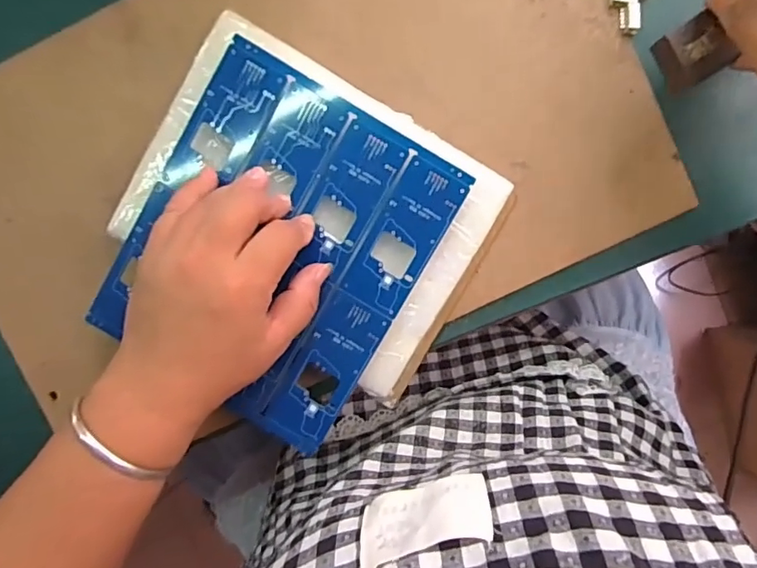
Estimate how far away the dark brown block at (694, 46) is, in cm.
27.8
